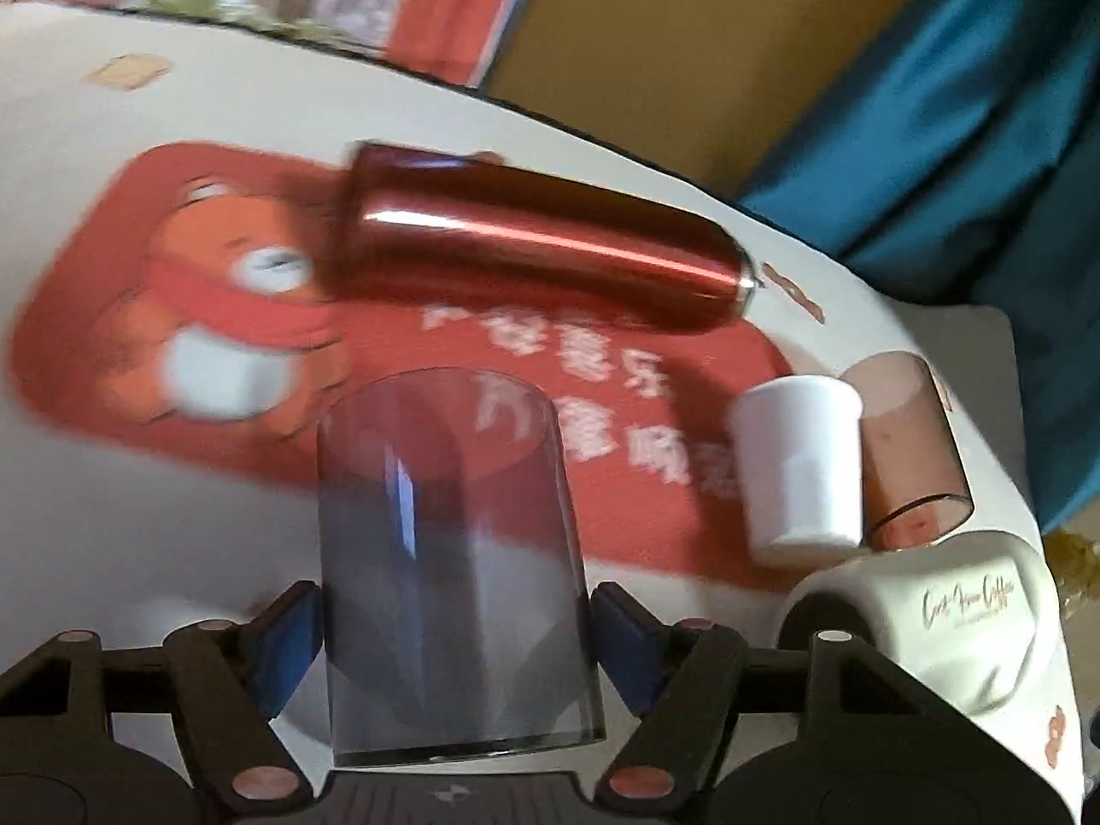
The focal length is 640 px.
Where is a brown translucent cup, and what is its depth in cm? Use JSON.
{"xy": [453, 568], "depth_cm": 12.0}
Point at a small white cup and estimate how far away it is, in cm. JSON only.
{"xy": [798, 456], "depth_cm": 23.0}
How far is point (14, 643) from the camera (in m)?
0.134
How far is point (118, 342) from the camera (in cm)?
19.8
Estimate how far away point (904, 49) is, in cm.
31.3
